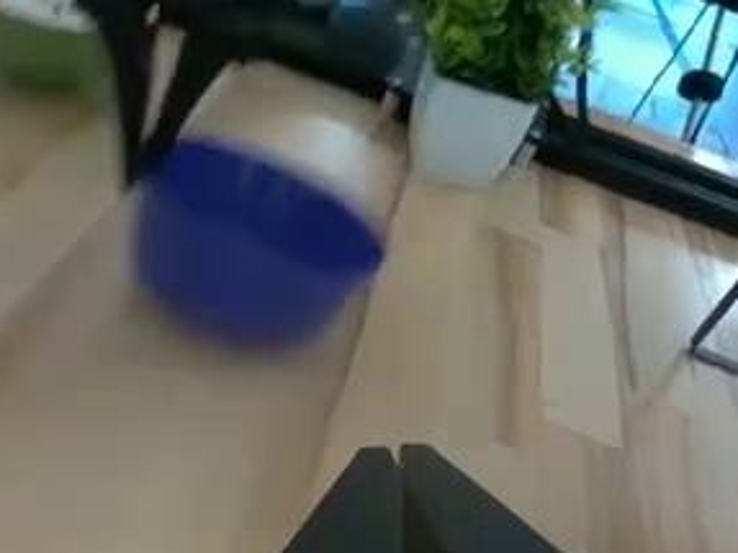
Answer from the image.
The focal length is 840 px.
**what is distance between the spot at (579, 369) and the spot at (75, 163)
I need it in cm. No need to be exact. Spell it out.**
Twenty-eight centimetres.

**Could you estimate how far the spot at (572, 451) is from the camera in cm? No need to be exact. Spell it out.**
Thirty-seven centimetres.

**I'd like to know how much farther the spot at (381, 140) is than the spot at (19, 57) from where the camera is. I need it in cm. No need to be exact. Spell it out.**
Thirteen centimetres.

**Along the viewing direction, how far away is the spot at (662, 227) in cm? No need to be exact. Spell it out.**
Sixty-two centimetres.

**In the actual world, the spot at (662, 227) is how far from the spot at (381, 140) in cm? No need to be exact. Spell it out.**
Twenty-one centimetres.

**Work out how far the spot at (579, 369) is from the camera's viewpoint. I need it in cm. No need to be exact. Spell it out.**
Forty-three centimetres.

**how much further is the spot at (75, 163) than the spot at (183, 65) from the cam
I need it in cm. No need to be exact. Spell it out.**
Ten centimetres.

